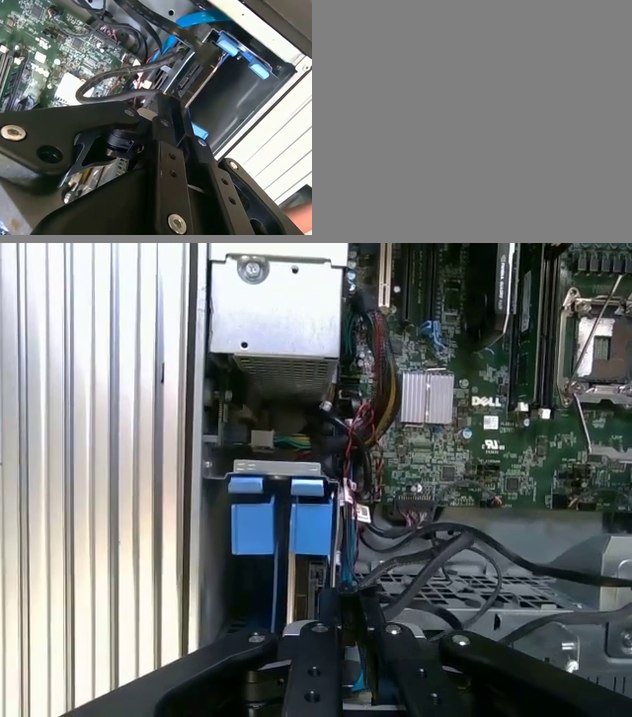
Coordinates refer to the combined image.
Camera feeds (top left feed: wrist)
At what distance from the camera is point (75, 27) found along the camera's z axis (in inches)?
11.89

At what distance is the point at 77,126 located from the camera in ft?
0.286

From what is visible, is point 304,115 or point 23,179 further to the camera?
point 304,115

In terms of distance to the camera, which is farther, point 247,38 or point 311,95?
point 311,95

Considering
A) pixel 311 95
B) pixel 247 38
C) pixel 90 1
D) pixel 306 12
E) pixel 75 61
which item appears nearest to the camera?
pixel 306 12

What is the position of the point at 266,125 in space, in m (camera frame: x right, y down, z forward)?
(0.182, 0.012, 0.375)

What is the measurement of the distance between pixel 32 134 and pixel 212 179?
0.068 meters

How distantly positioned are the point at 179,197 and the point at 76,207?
0.032 metres

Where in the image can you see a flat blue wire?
(203, 19)

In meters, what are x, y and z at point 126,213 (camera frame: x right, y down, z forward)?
(-0.009, 0.029, 0.070)

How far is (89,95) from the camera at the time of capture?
34.1 centimetres

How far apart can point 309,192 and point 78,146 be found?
76.8 centimetres

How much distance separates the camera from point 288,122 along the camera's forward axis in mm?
370

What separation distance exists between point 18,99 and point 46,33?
0.115 meters

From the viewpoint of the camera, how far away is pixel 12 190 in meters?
0.065

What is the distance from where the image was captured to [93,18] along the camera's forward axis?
0.993ft

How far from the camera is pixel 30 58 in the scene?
325 mm

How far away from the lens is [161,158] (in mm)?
88
